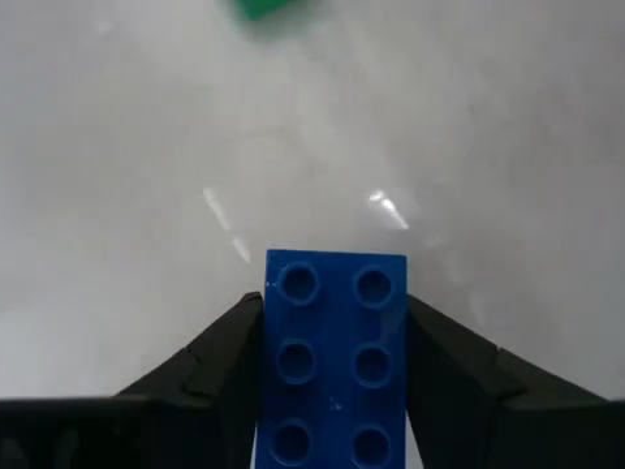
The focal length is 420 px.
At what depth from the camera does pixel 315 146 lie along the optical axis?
146 millimetres

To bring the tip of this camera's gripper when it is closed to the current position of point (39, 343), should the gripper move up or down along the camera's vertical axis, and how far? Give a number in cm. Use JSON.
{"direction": "down", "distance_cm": 2.1}

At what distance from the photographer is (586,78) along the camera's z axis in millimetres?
137

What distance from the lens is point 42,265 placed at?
0.508 feet

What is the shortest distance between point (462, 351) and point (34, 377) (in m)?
0.15

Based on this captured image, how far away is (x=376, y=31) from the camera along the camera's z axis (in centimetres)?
14.6

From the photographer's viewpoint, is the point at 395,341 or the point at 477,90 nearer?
the point at 395,341

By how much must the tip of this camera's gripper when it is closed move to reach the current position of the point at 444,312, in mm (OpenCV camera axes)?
(38, 5, 27)

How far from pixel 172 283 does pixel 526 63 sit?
14.0 cm

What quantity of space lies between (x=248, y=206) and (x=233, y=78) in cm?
4.7

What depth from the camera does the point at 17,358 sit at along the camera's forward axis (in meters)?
0.15

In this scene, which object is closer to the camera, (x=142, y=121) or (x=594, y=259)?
(x=594, y=259)

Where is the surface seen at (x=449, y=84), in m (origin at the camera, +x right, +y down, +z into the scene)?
(0.045, -0.050, 0.142)

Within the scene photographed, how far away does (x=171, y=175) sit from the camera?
151 millimetres

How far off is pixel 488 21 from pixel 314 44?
0.190 ft

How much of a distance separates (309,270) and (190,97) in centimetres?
9.6

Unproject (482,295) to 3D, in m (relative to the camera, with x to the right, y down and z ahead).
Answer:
(0.053, 0.019, 0.135)

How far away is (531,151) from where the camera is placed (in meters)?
0.14

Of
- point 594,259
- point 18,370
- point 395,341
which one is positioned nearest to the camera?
point 395,341

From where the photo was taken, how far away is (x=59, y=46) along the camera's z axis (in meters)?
0.16

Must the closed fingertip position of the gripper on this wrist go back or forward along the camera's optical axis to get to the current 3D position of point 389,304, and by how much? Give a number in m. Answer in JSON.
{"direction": "back", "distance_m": 0.019}

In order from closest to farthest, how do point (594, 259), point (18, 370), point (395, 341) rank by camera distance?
point (395, 341), point (594, 259), point (18, 370)

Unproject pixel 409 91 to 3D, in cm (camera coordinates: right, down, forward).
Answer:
(3.2, -4.8, 14.3)

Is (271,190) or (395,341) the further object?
(271,190)

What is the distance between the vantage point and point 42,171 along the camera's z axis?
0.518ft

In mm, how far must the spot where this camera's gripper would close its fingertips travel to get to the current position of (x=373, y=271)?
24
